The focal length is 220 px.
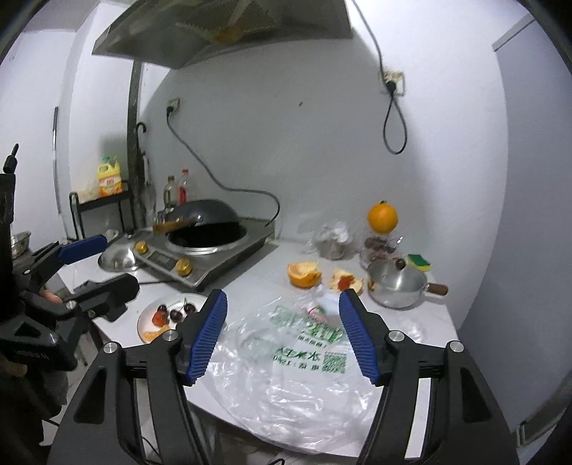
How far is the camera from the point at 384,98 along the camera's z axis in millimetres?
595

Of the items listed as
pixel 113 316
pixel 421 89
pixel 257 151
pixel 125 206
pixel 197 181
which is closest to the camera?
pixel 113 316

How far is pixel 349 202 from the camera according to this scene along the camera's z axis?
2.484ft

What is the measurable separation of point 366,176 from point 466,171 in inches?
15.35

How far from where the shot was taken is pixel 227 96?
788 mm

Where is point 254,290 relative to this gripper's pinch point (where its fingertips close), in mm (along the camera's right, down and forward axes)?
(-77, 111, 426)

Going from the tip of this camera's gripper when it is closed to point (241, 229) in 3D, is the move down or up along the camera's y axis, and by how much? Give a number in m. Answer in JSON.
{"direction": "up", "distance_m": 0.053}

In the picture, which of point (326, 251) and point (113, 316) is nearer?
point (113, 316)

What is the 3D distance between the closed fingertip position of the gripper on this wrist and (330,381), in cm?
27.8

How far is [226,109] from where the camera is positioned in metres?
0.807

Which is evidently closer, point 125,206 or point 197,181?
point 197,181

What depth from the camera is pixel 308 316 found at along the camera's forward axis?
42.8cm

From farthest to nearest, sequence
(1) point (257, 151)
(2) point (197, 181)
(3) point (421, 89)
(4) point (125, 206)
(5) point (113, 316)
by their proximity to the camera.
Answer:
(4) point (125, 206), (2) point (197, 181), (1) point (257, 151), (3) point (421, 89), (5) point (113, 316)

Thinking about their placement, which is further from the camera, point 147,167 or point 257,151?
point 147,167

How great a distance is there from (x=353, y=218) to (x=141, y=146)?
123.5 centimetres

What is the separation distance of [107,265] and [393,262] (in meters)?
0.936

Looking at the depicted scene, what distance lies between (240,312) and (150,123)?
1.165 m

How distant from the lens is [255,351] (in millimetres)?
361

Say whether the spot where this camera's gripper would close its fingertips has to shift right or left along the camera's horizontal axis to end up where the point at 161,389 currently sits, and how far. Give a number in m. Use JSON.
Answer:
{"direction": "left", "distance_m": 0.035}

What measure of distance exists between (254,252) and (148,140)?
0.948 m

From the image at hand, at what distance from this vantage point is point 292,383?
0.299 m

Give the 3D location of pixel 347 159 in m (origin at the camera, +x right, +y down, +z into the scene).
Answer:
(0.222, -0.257, 0.714)

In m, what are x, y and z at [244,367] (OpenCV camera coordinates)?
(-0.067, 0.228, 0.322)

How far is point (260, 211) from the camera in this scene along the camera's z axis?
0.894m

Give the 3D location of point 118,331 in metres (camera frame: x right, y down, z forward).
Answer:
(-0.361, 0.214, 0.347)

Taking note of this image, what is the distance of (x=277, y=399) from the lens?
0.267 metres

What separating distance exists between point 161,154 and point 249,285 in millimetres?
911
